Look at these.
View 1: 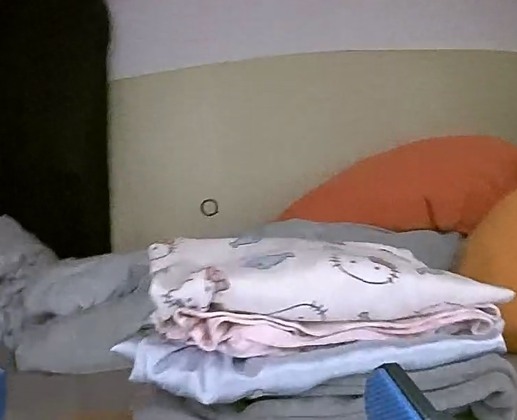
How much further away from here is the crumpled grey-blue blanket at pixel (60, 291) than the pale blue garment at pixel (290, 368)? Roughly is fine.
384 mm.

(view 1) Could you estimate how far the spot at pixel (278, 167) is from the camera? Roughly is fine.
963 mm.

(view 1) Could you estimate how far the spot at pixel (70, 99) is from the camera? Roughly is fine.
861 mm.

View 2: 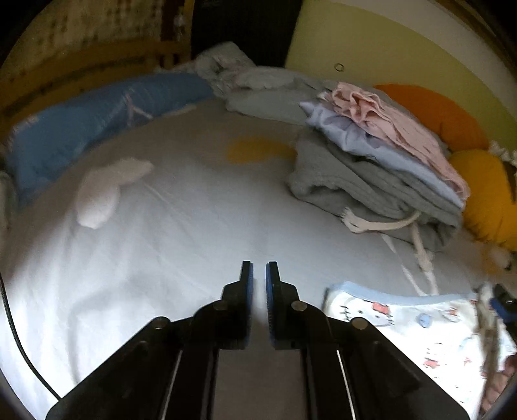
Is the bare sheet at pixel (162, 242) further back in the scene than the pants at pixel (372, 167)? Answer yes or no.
No.

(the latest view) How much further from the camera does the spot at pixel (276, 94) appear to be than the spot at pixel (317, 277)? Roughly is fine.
295 mm.

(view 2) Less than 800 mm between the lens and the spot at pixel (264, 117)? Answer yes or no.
Yes.

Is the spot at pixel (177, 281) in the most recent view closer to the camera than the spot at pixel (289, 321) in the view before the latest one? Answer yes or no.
Yes.

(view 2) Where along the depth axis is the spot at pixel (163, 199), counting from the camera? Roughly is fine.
196 mm.

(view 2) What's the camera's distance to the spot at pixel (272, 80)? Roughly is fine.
510 mm.

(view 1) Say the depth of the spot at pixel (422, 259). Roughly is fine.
687 mm.

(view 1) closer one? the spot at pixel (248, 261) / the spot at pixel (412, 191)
The spot at pixel (248, 261).

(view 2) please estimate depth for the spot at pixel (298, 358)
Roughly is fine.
107 mm.

